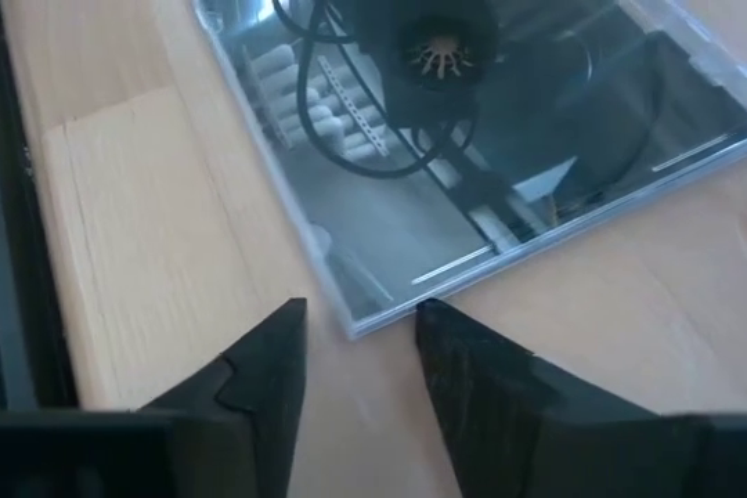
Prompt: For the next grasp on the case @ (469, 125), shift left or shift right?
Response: right

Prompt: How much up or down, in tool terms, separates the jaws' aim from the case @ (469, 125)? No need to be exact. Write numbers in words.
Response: forty-four millimetres up

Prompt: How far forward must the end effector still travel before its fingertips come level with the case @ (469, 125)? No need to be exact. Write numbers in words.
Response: thirty millimetres

